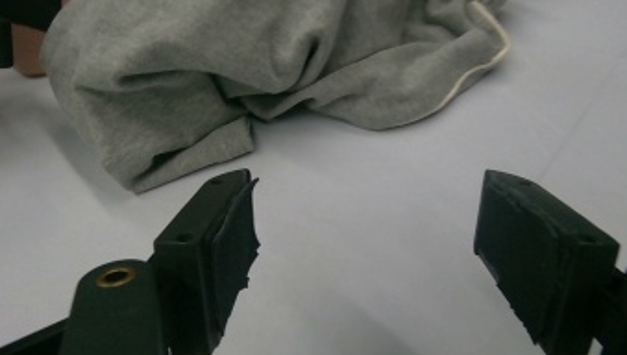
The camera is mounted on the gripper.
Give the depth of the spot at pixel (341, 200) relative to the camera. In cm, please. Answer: 17.7 cm
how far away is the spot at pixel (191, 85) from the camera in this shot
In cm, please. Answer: 19.9 cm
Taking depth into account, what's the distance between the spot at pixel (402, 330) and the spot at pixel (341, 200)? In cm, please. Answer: 6.3 cm
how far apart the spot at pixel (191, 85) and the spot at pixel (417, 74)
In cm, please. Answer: 11.1 cm
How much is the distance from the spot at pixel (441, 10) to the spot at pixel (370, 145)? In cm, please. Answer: 9.5 cm
